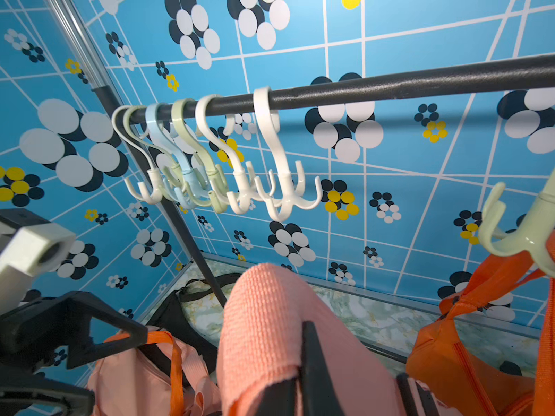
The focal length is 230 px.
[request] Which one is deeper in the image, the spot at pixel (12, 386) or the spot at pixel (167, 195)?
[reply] spot at pixel (167, 195)
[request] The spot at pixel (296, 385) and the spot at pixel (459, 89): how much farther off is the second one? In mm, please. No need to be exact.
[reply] 78
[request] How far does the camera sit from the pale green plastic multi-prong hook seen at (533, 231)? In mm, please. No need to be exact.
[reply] 163
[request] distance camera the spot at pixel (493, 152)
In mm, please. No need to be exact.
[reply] 383
